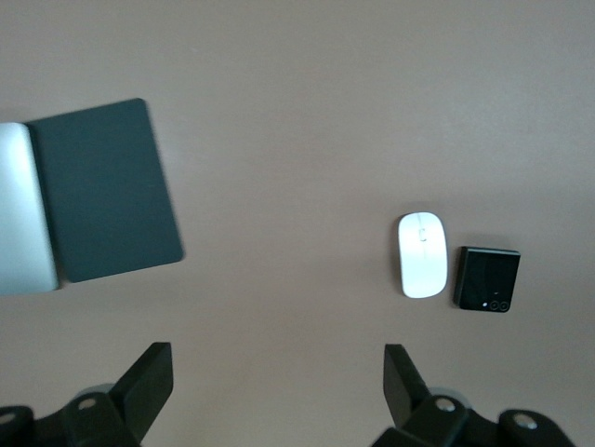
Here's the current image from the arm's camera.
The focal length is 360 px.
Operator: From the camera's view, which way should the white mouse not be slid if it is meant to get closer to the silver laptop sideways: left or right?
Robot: Right.
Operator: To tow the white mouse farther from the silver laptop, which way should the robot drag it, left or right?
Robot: Right.
